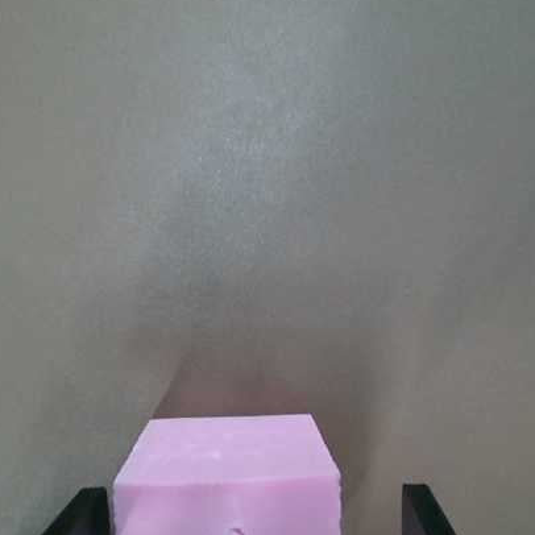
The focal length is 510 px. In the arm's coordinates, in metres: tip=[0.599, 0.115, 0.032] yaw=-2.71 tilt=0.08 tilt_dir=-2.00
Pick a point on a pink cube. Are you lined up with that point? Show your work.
Pink cube: pixel (227, 525)
Spot straight below the gripper: (255, 494)
Error right in the picture: about -0.007 m
Error up in the picture: about 0.001 m
Picture right, in the arm's axes = (cos(yaw), sin(yaw)) = (cos(-2.71), sin(-2.71)) = (-0.908, -0.418)
Picture up, in the arm's axes = (-sin(yaw), cos(yaw)) = (0.418, -0.908)
Move = error right * picture right + error up * picture up = -0.007 * (-0.908, -0.418) + 0.001 * (0.418, -0.908) = (0.007, 0.002) m
Target = tip + move = (0.599, 0.115) + (0.007, 0.002) = (0.606, 0.117) m
Length of the move = sqrt(0.007^2 + 0.002^2) = 0.007 m
Lined up (within 0.02 m)? 0.007 < 0.02, so yes
